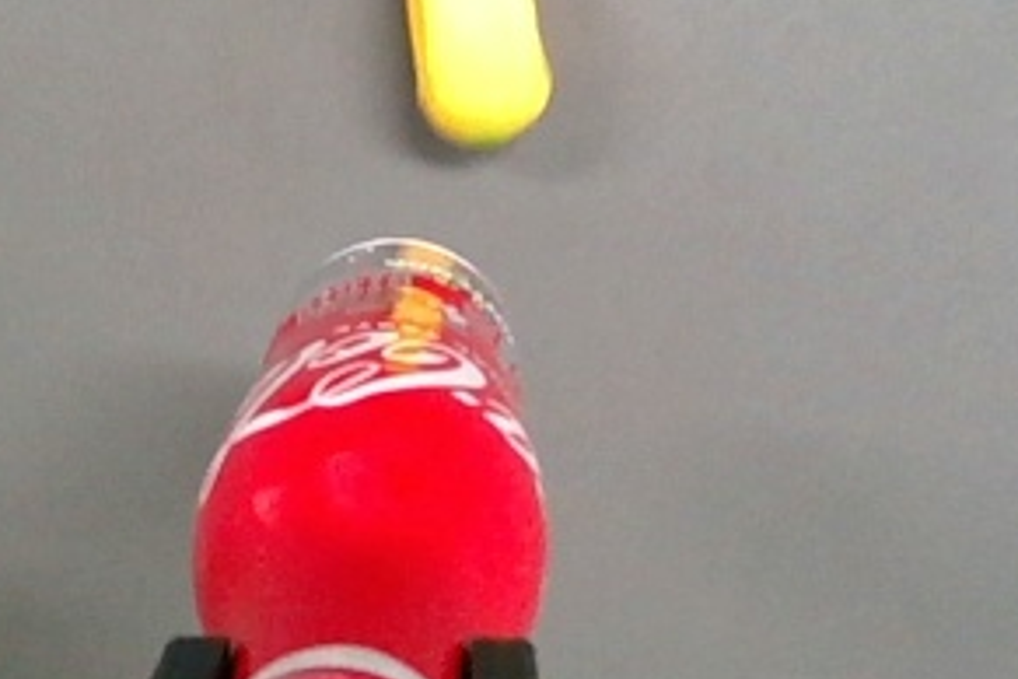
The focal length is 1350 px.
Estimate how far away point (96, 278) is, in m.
0.466
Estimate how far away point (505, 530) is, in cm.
17.4
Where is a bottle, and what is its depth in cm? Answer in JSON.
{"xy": [372, 512], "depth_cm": 16.4}
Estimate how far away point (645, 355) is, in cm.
47.7
